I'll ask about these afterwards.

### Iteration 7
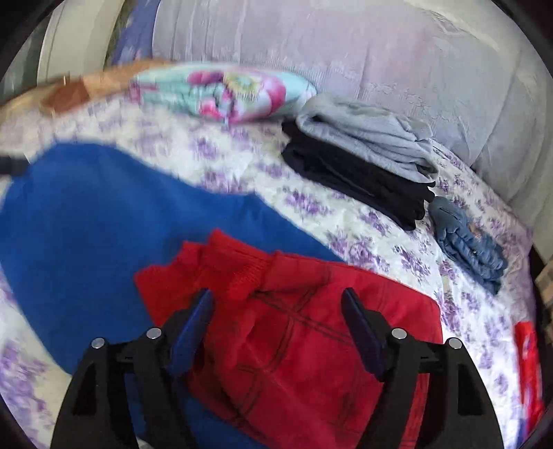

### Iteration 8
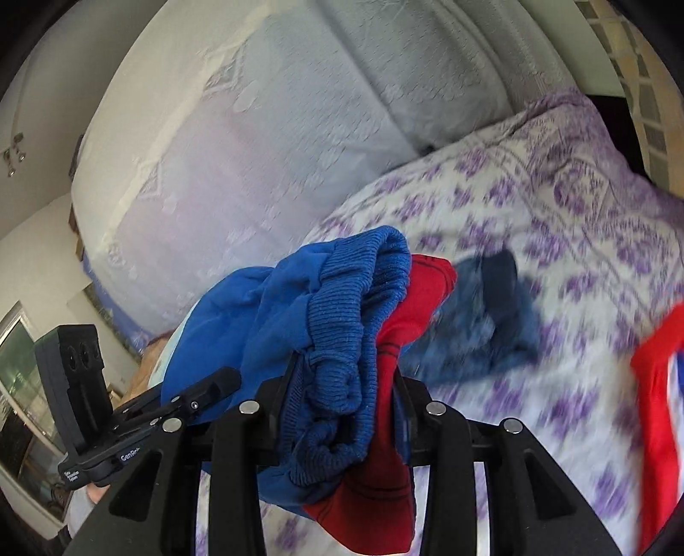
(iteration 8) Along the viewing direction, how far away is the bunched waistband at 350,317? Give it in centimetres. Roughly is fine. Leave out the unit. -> 10
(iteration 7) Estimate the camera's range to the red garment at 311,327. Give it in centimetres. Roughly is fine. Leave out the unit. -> 12
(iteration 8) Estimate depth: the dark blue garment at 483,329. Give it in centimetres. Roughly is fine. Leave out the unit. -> 24
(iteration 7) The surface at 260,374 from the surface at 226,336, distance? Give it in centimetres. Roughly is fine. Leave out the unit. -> 3
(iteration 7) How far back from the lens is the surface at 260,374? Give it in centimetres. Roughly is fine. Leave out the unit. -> 9
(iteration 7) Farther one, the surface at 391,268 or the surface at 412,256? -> surface at 412,256
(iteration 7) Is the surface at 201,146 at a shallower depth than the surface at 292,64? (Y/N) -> Y
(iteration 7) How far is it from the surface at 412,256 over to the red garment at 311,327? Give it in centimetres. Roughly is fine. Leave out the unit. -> 21
